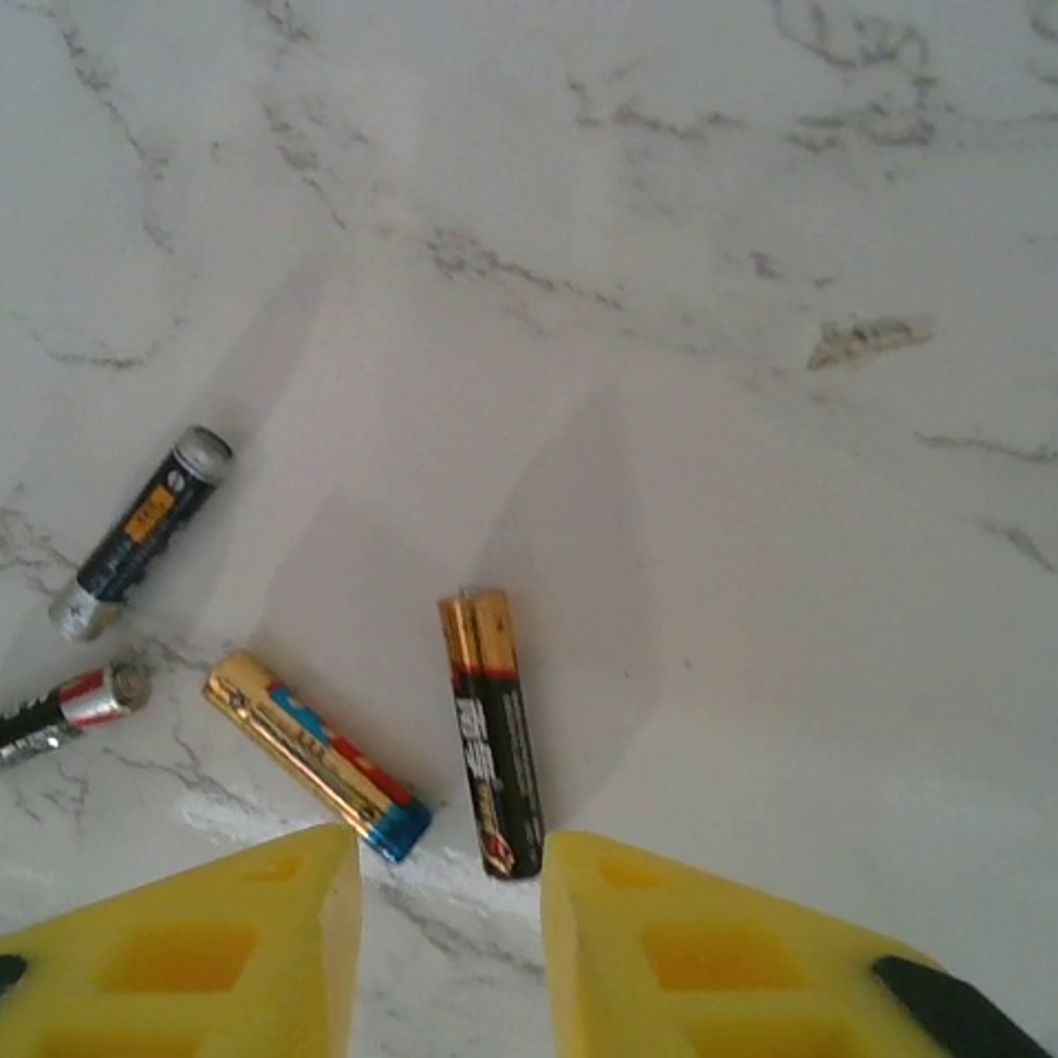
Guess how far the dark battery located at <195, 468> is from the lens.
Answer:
13.6 cm
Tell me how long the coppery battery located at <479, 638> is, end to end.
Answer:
4.3 cm
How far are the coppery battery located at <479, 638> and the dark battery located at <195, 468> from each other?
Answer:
5.2 cm
